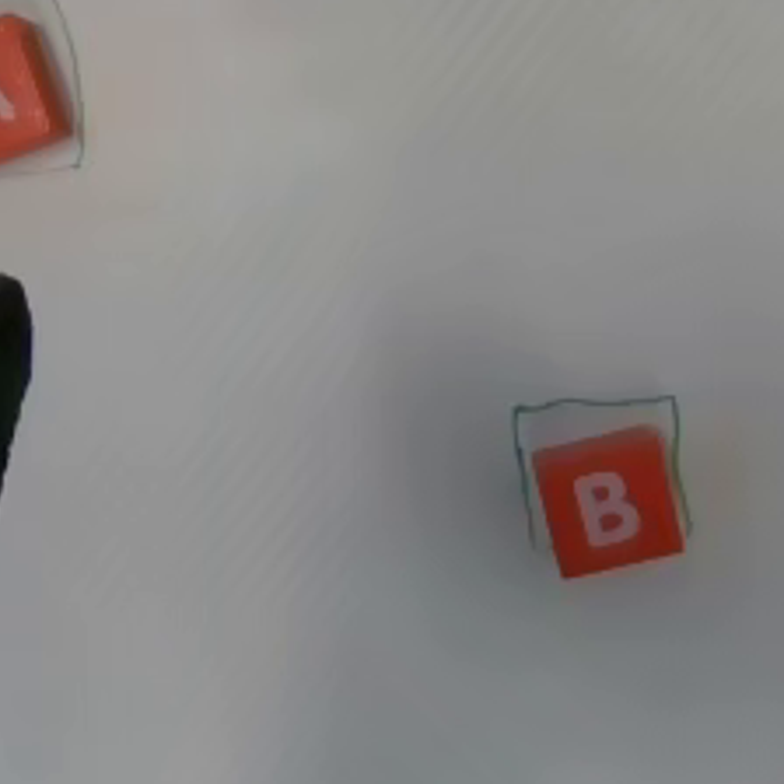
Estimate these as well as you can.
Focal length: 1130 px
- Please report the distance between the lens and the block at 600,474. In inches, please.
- The camera is 10 inches from the block at 600,474.
